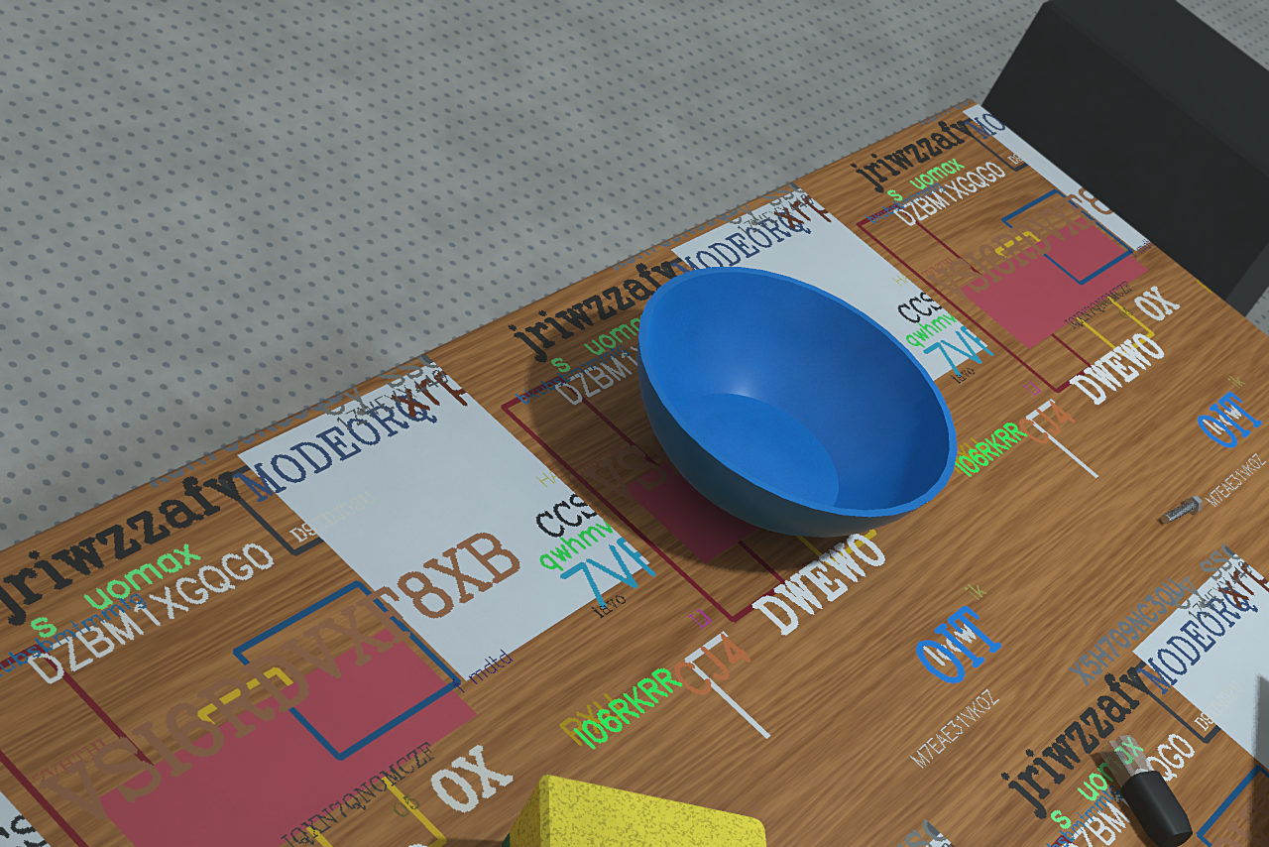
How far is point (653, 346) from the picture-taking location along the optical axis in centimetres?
78.0

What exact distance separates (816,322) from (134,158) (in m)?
1.074

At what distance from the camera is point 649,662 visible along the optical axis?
2.317 feet

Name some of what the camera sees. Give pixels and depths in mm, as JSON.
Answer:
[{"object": "plug", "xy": [1147, 792], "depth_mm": 737}]

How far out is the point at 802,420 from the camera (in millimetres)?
817

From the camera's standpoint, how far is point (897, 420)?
0.806 metres

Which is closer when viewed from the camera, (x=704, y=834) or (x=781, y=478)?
(x=704, y=834)

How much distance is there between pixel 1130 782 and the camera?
741mm

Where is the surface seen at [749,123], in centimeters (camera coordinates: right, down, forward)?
(11.2, -29.3, 216.9)

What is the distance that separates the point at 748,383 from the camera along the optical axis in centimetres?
81.7

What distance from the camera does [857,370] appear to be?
81.7cm

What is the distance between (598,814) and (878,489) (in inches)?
8.76

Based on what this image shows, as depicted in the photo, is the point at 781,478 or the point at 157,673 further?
the point at 781,478

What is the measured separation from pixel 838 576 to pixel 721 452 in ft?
0.200

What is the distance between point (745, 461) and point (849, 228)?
0.179m

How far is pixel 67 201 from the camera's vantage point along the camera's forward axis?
170.3 cm

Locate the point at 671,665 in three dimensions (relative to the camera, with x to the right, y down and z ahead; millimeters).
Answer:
(12, 77, 709)

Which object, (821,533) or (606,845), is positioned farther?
(821,533)
